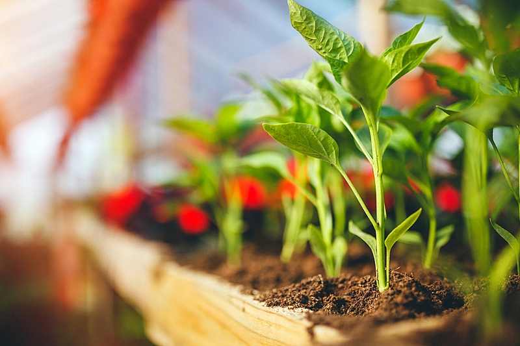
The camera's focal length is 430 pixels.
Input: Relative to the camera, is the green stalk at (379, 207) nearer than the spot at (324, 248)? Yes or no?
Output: yes
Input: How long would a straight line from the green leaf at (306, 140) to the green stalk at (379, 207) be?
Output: My estimate is 5.7 cm.
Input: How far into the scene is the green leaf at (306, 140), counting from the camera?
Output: Roughly 25.6 cm from the viewpoint.
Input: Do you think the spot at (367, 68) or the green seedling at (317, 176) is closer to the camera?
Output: the spot at (367, 68)
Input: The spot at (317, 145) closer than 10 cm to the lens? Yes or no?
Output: no
